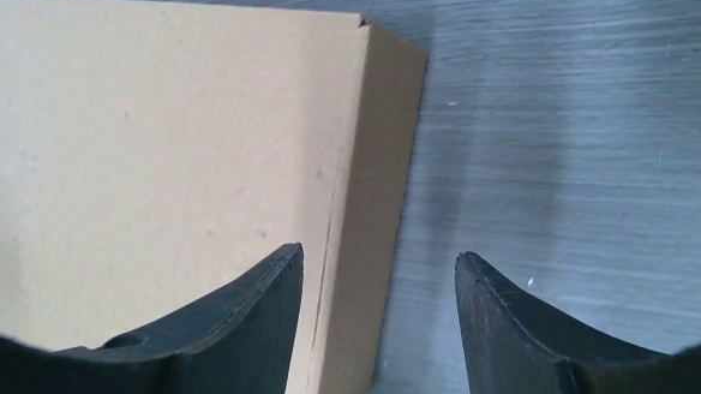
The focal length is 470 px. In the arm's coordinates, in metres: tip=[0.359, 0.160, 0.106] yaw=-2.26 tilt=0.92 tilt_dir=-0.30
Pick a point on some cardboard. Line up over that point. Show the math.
Cardboard: at (180, 139)
Where the gripper would land: (461, 232)
Error right in the image ≈ -0.114 m
Error up in the image ≈ 0.043 m
Image right, in the arm's axes = (cos(yaw), sin(yaw)) = (cos(-2.26), sin(-2.26)) = (-0.636, -0.772)
Image up, in the arm's axes = (-sin(yaw), cos(yaw)) = (0.772, -0.636)
Move = error right · image right + error up · image up = -0.114 · (-0.636, -0.772) + 0.043 · (0.772, -0.636) = (0.106, 0.061) m
Goal = tip + move = (0.359, 0.160) + (0.106, 0.061) = (0.465, 0.221) m
Distance to move = √(0.106² + 0.061²) = 0.122 m
Already lined up (within 0.02 m)? 0.122 ≥ 0.02, so no
